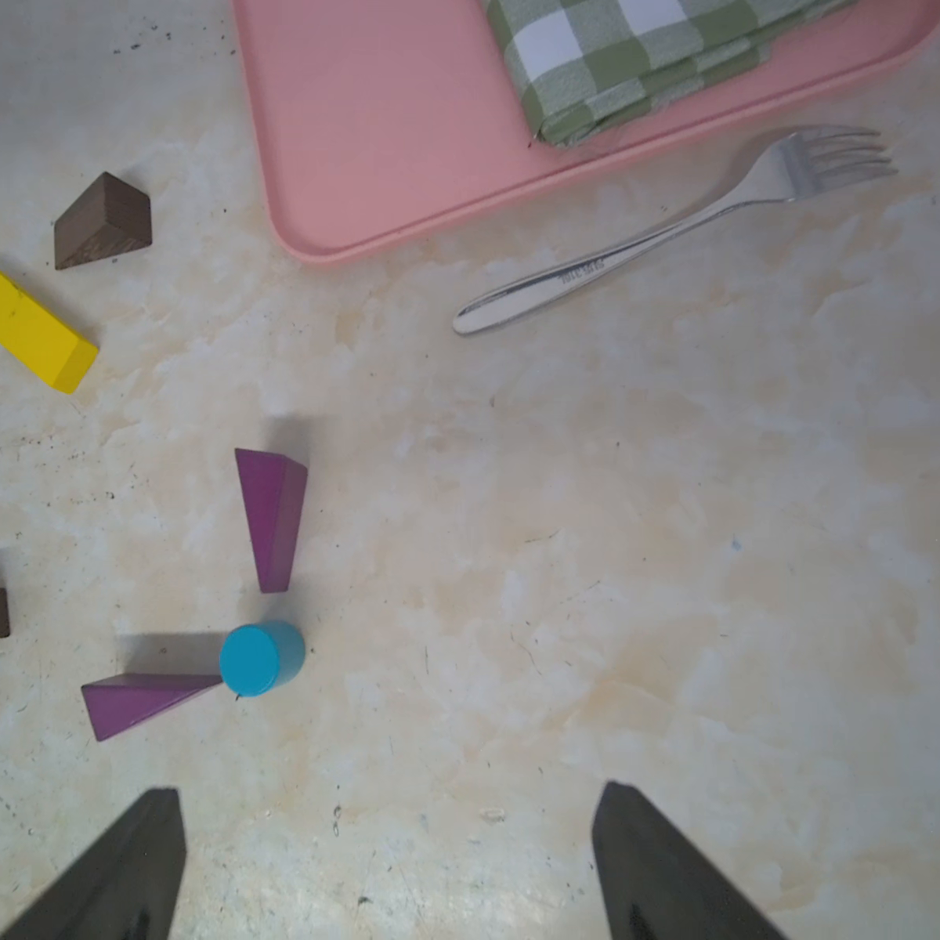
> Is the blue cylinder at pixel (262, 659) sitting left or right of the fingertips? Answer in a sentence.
That's left.
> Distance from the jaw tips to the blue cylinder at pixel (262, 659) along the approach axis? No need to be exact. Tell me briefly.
Looks like 11 cm.
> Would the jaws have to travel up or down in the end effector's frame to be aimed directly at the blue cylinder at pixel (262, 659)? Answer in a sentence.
It's down.
